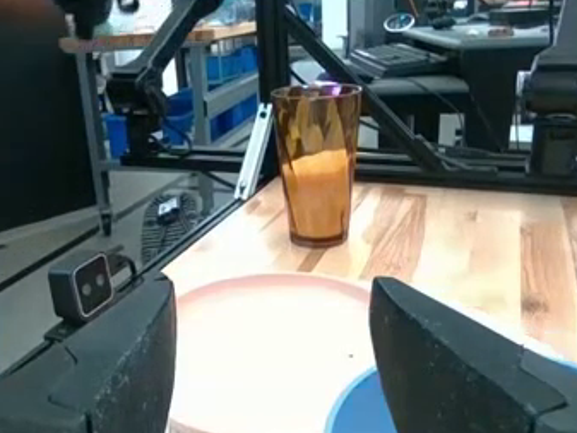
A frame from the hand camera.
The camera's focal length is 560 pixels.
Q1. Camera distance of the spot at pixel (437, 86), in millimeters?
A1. Relative to the camera, the spot at pixel (437, 86) sits at a depth of 1357 mm.

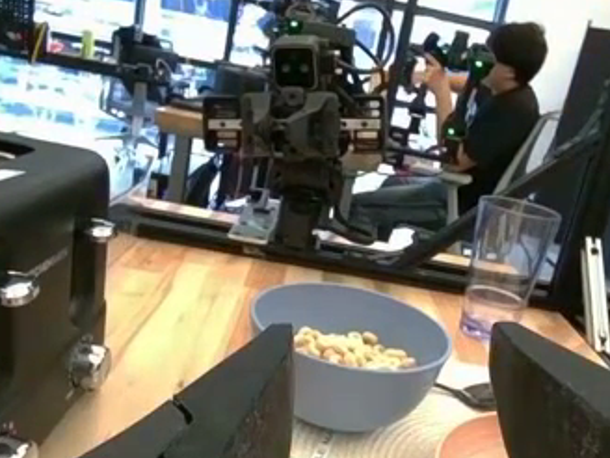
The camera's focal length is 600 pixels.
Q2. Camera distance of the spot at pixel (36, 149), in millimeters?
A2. Relative to the camera, the spot at pixel (36, 149) sits at a depth of 384 mm.

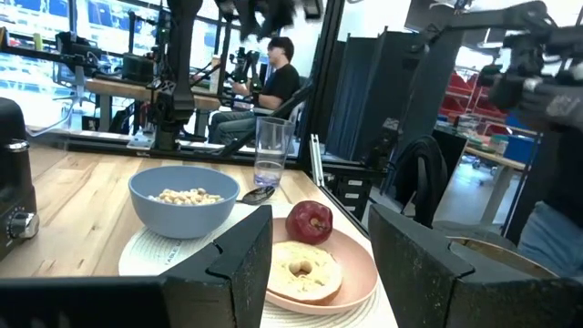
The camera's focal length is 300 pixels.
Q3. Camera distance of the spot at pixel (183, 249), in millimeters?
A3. Relative to the camera, the spot at pixel (183, 249) sits at a depth of 390 mm.

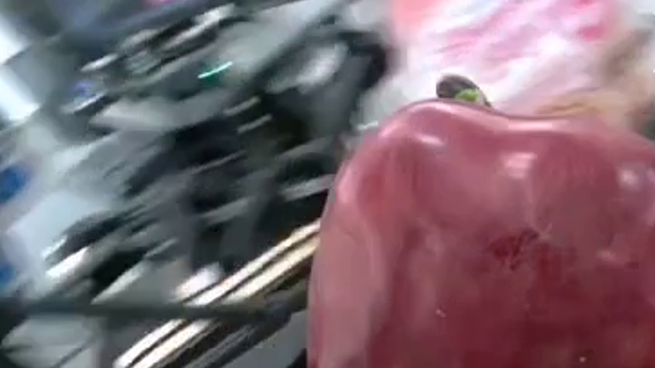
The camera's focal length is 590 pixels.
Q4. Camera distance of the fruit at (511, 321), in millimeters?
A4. Relative to the camera, the fruit at (511, 321) sits at a depth of 69 mm.

